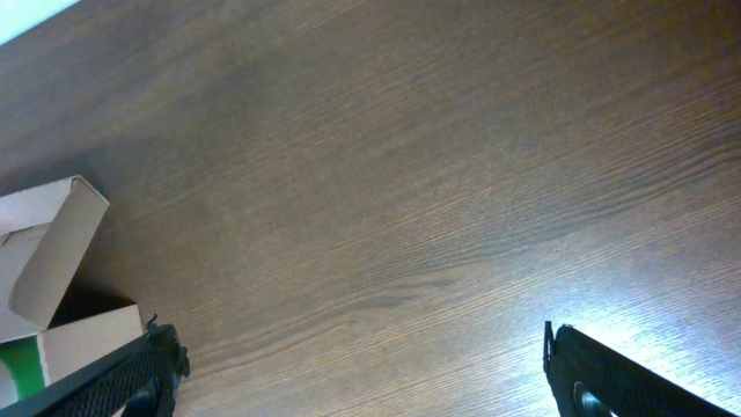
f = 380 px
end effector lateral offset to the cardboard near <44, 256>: left: 25.8 cm
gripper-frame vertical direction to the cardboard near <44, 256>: down
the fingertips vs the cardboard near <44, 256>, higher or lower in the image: lower
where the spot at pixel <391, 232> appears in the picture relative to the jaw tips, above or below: above
